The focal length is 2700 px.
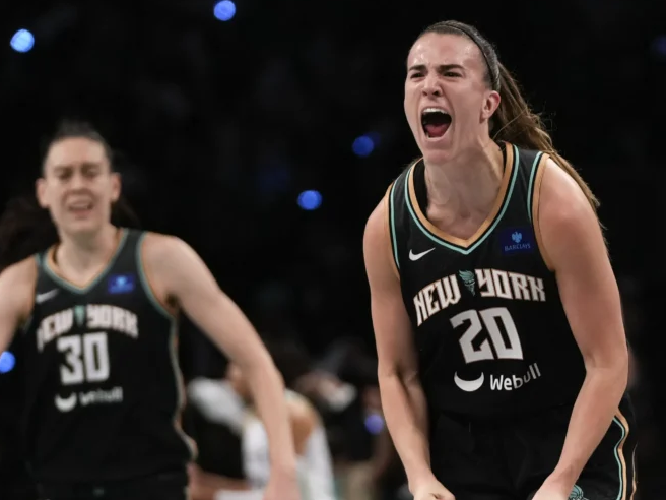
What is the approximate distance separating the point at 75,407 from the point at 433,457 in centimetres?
280

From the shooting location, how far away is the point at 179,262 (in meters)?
9.93

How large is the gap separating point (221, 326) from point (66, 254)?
2.58 feet

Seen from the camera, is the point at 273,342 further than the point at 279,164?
No

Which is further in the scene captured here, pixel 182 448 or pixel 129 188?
pixel 129 188

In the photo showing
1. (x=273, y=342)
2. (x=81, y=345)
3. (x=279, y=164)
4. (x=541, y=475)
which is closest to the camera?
(x=541, y=475)

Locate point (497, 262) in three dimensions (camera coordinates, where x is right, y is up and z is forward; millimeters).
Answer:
(421, -32, 6905)

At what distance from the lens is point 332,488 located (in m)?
15.0

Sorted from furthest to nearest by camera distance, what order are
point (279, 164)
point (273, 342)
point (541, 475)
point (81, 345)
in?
point (279, 164)
point (273, 342)
point (81, 345)
point (541, 475)

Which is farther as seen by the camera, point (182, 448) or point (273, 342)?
point (273, 342)

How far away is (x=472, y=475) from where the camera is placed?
23.2ft

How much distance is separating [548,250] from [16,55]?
12.7 m

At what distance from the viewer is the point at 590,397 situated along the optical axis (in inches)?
262

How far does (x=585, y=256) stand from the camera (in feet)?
21.7

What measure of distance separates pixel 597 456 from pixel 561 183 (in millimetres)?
715

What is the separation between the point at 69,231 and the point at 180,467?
99cm

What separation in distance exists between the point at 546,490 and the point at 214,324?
3.50 metres

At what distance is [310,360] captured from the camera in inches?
779

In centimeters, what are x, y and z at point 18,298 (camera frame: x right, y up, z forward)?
(-118, -18, 1011)

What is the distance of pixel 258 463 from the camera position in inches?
556

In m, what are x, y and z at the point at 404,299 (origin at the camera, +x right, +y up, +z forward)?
(0.19, -0.13, 7.24)

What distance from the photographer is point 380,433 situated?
702 inches

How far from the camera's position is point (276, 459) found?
9.55 m
